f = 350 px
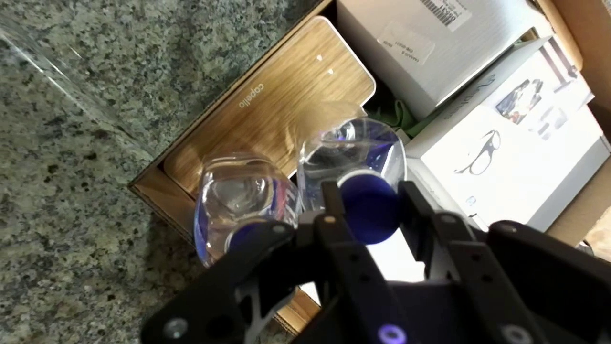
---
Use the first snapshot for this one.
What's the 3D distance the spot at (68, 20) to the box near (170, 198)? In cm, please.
31.9 centimeters
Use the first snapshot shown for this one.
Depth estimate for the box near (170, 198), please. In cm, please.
24.9 centimeters
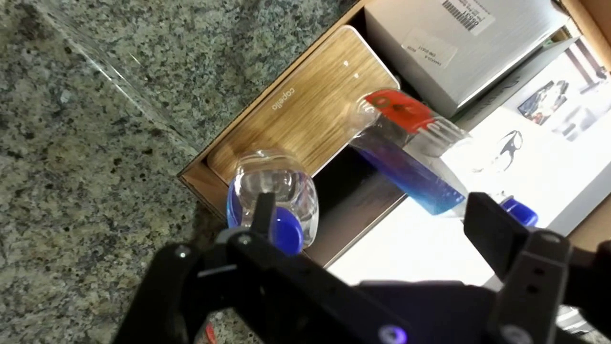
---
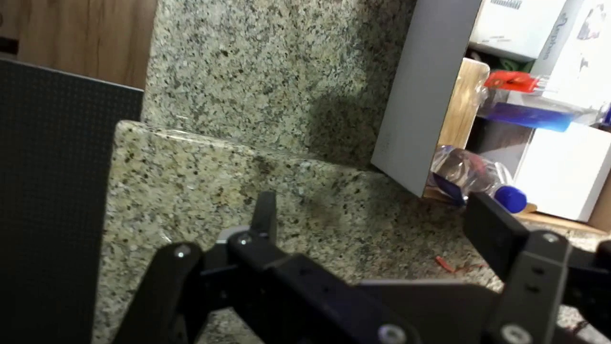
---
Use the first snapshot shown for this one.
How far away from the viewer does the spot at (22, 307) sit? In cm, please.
34.2 centimeters
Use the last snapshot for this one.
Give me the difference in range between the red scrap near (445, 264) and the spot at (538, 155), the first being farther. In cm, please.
13.5 centimeters
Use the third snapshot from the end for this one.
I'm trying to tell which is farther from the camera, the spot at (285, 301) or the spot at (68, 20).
the spot at (68, 20)
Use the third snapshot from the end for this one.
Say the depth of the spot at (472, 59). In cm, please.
33.5 centimeters
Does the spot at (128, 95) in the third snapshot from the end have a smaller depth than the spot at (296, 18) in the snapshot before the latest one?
yes
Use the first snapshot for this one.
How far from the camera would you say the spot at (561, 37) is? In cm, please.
33.7 centimeters
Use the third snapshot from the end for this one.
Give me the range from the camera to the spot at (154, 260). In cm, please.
36.9 centimeters
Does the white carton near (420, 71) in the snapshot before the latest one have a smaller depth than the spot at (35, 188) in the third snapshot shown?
yes
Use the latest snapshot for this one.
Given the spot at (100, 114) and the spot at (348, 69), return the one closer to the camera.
the spot at (348, 69)
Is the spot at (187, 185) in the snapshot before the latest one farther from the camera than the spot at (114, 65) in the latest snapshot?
no
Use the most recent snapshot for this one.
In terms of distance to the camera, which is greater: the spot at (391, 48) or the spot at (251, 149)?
the spot at (391, 48)
